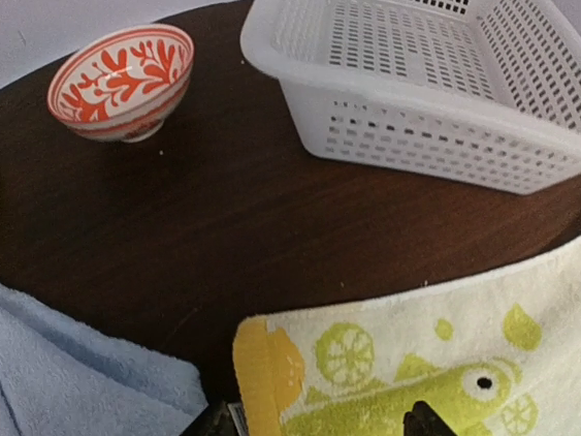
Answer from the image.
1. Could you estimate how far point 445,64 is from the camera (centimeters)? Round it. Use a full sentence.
The z-distance from the camera to point 445,64 is 31 cm.
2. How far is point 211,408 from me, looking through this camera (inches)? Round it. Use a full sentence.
The camera sees point 211,408 at a depth of 3 in.
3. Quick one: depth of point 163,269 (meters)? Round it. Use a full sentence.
Measured from the camera, point 163,269 is 0.21 m away.
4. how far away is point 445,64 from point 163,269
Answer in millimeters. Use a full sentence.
Point 163,269 and point 445,64 sit about 325 mm from each other.
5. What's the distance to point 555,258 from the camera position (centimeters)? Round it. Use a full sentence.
The range from the camera to point 555,258 is 22 cm.
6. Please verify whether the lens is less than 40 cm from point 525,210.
Yep
